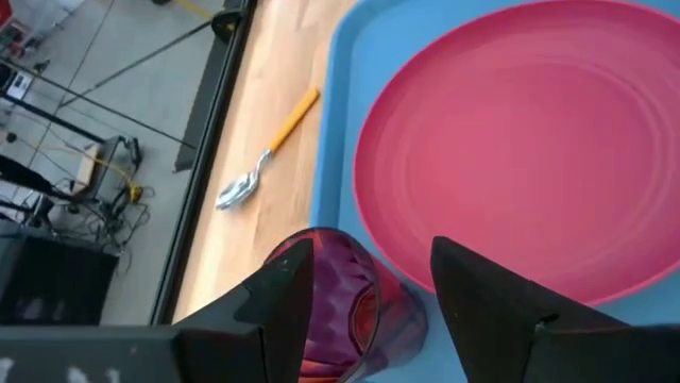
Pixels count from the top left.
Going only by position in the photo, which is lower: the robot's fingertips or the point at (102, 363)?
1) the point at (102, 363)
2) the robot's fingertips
1
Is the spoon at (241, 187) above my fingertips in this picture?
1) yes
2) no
1
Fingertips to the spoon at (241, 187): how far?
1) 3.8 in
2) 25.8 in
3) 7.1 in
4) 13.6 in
4
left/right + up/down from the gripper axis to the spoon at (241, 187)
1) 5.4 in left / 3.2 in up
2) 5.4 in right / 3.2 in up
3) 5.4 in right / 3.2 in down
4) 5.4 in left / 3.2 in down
4
